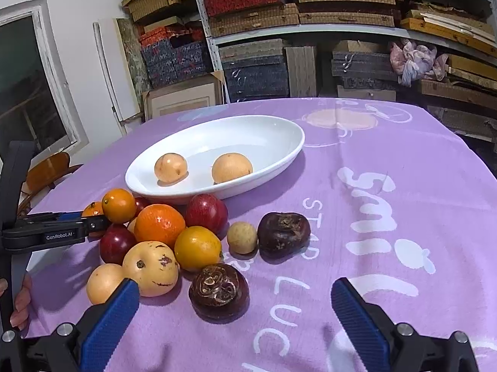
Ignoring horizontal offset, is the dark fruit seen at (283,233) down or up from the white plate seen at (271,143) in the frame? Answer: Down
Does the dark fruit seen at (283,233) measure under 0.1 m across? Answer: Yes
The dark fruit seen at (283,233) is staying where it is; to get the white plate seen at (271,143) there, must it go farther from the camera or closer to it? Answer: Closer
